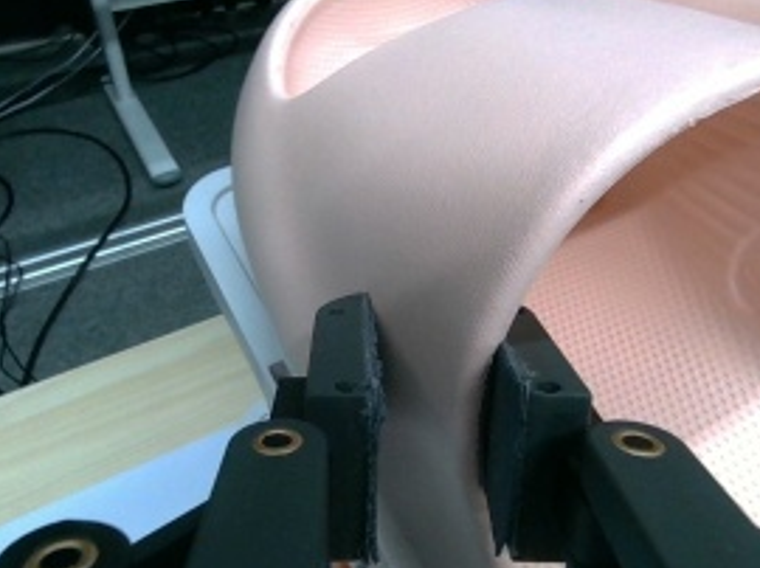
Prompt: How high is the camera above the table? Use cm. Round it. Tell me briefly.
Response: The camera is 33 cm above the table.

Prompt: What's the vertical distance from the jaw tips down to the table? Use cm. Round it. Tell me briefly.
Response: To bring its tips level with the table, the hand must descend 24 cm.

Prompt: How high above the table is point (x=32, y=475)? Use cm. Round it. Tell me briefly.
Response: Measured up from the table, point (x=32, y=475) is at 0 cm.

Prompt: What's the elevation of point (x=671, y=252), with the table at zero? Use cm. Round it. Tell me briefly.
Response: Relative to the table, the height of point (x=671, y=252) is 21 cm.

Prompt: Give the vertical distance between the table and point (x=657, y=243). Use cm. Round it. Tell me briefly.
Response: Measured up from the table, point (x=657, y=243) is at 21 cm.

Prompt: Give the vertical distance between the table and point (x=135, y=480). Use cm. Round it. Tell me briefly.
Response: Measured up from the table, point (x=135, y=480) is at 2 cm.

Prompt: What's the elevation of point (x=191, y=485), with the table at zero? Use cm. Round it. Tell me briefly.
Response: Measured up from the table, point (x=191, y=485) is at 2 cm.

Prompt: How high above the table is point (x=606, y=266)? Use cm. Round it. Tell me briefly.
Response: Measured up from the table, point (x=606, y=266) is at 20 cm.

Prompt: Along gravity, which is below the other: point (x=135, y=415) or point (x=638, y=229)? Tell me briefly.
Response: Of point (x=135, y=415) and point (x=638, y=229), point (x=135, y=415) is lower.

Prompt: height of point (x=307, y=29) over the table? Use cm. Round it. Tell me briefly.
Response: Measured up from the table, point (x=307, y=29) is at 24 cm.

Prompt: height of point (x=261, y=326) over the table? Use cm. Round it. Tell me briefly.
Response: Relative to the table, the height of point (x=261, y=326) is 19 cm.

